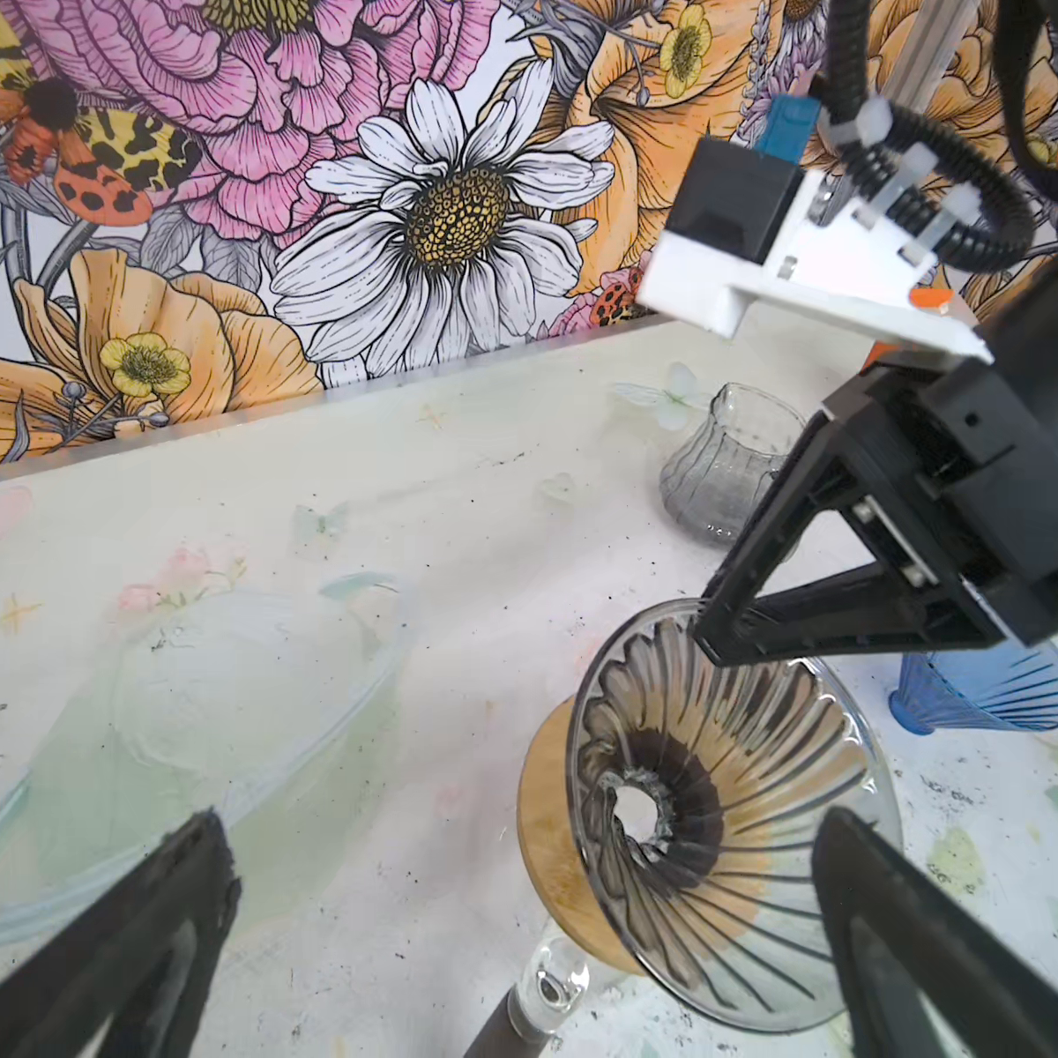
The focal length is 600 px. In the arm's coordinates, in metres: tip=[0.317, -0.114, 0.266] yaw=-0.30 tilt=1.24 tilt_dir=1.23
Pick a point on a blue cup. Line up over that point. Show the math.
Blue cup: at (1001, 689)
Spot straight below the gripper: (463, 1039)
Error right in the picture: about 0.332 m
Error up in the picture: about 0.156 m
Picture right, in the arm's axes = (cos(yaw), sin(yaw)) = (cos(-0.30), sin(-0.30)) = (0.955, -0.296)
Picture up, in the arm's axes = (-sin(yaw), cos(yaw)) = (0.296, 0.955)
Move = error right * picture right + error up * picture up = 0.332 * (0.955, -0.296) + 0.156 * (0.296, 0.955) = (0.363, 0.051) m
Goal = tip + move = (0.317, -0.114) + (0.363, 0.051) = (0.680, -0.063) m
Length of the move = sqrt(0.363^2 + 0.051^2) = 0.367 m
Lined up already (within 0.02 m)? 0.367 >= 0.02, so no
